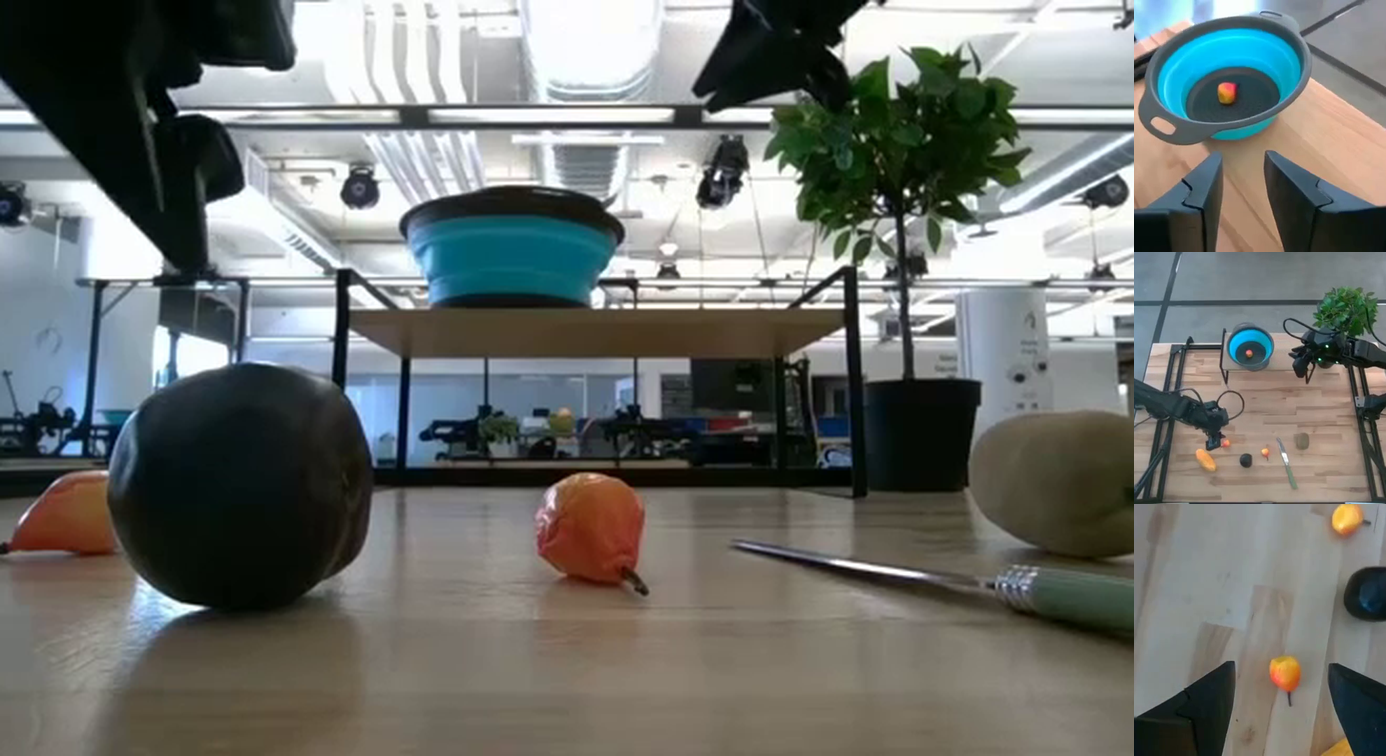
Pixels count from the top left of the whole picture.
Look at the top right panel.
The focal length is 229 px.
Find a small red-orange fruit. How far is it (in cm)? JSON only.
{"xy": [1227, 91], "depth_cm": 31.9}
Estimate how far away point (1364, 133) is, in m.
0.286
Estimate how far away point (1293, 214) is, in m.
0.073
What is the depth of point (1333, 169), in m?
0.265
